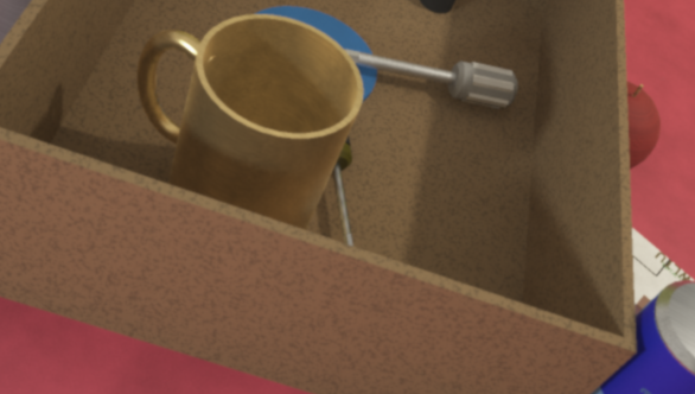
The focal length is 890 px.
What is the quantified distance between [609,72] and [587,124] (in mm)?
32

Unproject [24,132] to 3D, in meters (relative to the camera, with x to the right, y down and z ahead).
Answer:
(-0.159, -0.032, 0.448)

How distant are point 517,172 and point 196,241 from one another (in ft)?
0.939

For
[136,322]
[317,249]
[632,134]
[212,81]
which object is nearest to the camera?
[317,249]

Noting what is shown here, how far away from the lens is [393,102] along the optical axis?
1.997 feet

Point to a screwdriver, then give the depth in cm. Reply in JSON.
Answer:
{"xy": [458, 81], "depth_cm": 61.1}

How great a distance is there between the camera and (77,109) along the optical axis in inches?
20.75

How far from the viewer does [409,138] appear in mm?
593

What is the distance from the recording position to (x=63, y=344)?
441mm

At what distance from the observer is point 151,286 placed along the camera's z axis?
16.36 inches

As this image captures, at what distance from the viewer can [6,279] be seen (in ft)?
1.424

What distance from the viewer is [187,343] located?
1.469 ft

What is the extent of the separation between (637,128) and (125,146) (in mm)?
329

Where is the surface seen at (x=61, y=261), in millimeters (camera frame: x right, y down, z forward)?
(-130, 29, 414)

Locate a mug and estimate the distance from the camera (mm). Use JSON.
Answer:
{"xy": [268, 93], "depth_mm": 497}

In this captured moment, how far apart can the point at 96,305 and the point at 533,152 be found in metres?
0.320

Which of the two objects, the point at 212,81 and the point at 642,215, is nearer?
the point at 212,81

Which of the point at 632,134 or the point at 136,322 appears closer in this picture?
the point at 136,322

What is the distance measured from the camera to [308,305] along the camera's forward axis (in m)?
0.403

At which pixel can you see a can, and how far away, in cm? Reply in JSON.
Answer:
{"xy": [658, 381], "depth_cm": 38.8}
